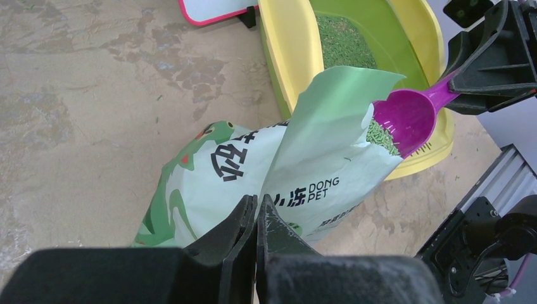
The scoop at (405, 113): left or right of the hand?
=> Right
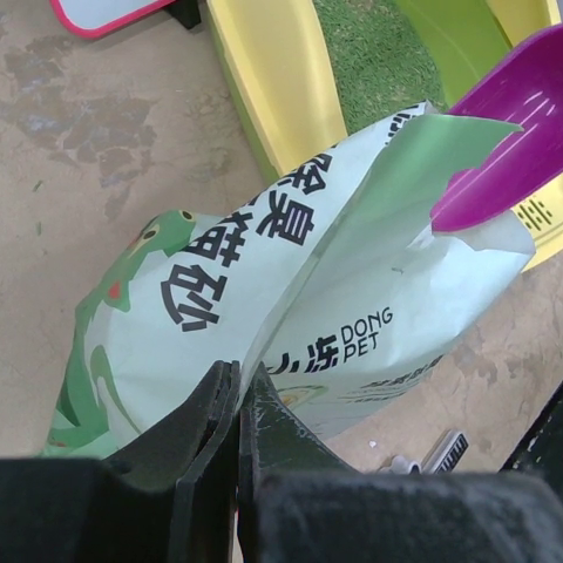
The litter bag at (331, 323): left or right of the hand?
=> Right
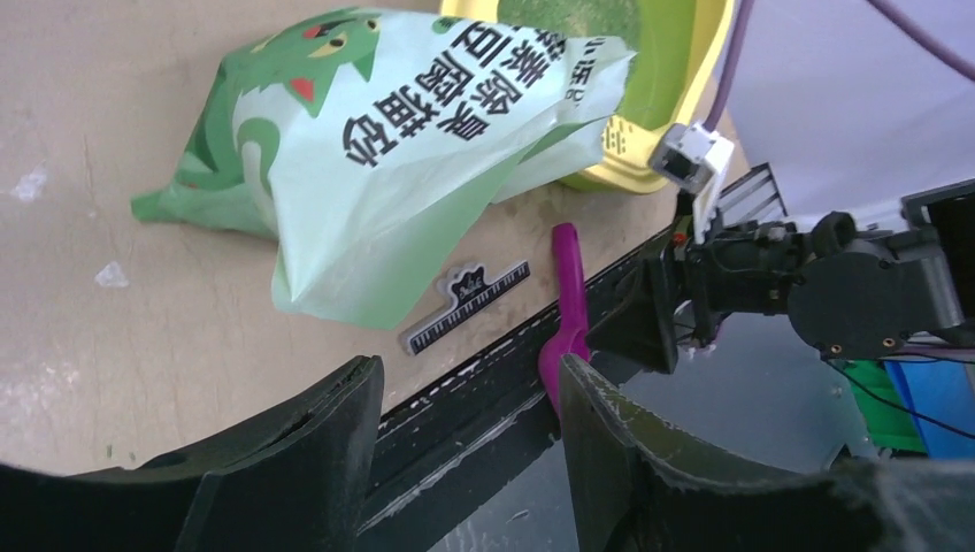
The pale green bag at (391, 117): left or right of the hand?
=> Left
